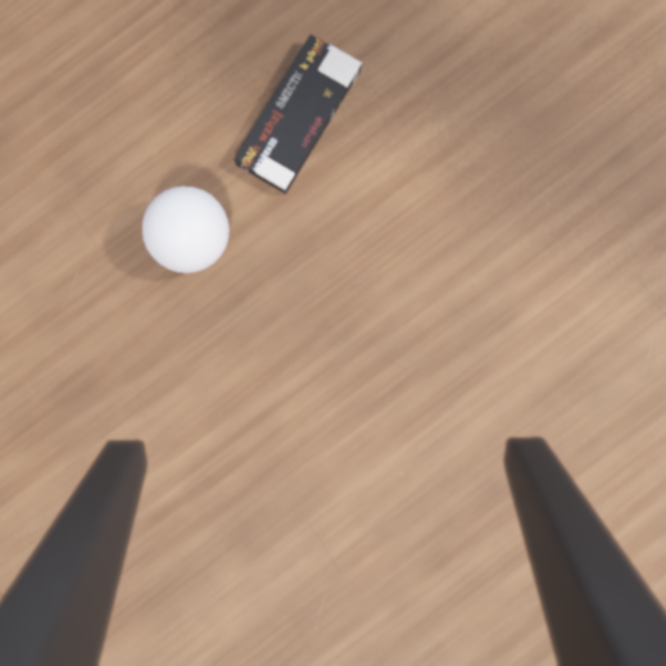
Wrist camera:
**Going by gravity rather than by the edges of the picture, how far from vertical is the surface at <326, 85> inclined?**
roughly 90°

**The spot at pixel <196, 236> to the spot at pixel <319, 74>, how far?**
roughly 0.112 m

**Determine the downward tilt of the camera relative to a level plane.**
roughly 86°

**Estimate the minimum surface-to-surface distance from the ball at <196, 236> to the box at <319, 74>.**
roughly 0.025 m

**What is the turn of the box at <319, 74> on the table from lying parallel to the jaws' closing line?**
roughly 59°

